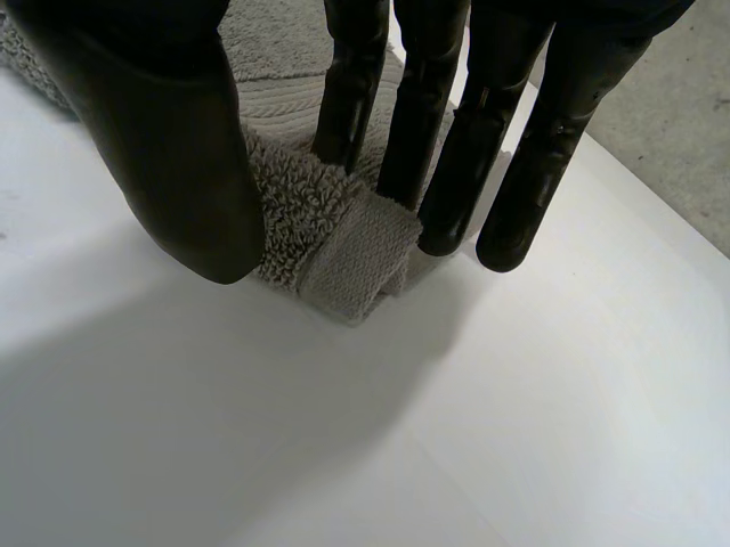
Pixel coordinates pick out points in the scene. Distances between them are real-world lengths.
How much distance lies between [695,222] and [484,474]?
53.2 cm

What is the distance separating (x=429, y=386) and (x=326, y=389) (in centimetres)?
3.7

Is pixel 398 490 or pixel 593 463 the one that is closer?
pixel 398 490

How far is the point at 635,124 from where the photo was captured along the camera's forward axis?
0.52m

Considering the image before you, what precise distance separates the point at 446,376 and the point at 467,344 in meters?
0.02

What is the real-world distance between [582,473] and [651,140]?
0.49 m

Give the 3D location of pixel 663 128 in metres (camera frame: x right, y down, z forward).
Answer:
(0.346, -0.162, 0.510)

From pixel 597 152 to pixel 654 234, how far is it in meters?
0.16

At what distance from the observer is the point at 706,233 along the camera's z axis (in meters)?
0.52

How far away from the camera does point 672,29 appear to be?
477 millimetres

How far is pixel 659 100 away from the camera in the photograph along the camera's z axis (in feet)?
1.65

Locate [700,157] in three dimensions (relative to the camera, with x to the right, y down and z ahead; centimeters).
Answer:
(38.1, -12.6, 49.9)

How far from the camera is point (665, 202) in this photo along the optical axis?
531 mm

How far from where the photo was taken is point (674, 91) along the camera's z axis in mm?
493

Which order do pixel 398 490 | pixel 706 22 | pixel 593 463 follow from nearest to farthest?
pixel 398 490, pixel 593 463, pixel 706 22

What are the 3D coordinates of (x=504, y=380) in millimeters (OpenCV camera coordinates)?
(54, 42, 169)

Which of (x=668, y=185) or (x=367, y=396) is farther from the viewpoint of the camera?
(x=668, y=185)

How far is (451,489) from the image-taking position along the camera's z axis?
13.3 cm

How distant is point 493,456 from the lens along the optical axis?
147 mm

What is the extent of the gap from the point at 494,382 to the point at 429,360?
2.8 centimetres

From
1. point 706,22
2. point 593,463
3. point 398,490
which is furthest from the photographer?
point 706,22

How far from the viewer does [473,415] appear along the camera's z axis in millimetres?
153
